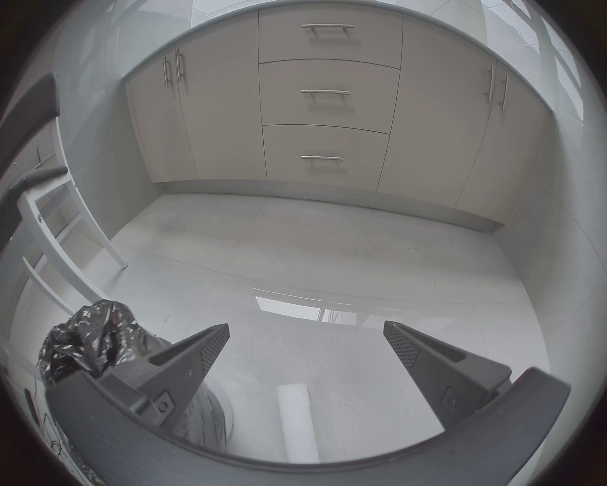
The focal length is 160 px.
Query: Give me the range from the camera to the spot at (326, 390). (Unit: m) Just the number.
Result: 0.245
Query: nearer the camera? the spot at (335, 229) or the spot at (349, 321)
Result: spot at (349, 321)
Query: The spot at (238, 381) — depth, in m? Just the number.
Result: 0.249
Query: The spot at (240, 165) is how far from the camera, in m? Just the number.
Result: 0.625
